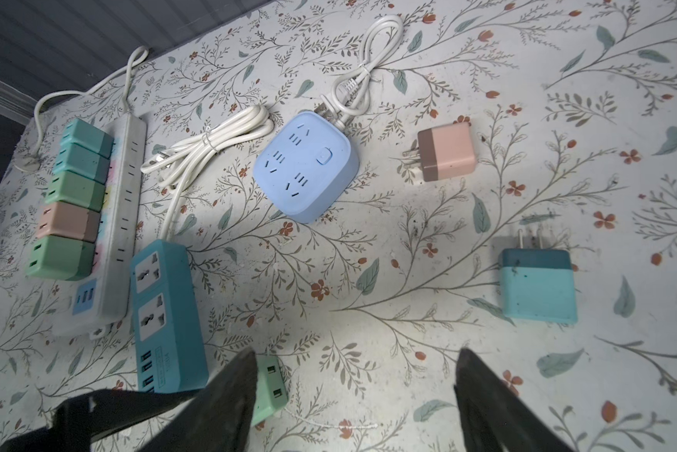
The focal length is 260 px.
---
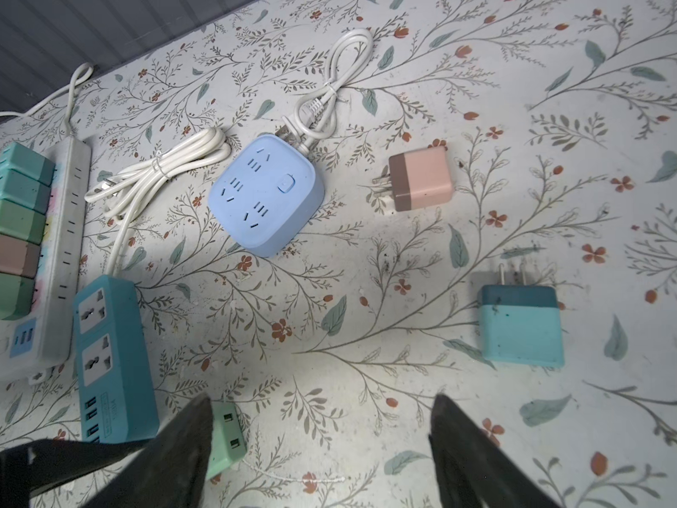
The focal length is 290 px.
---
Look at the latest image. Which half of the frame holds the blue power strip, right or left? Left.
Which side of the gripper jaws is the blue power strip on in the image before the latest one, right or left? Left.
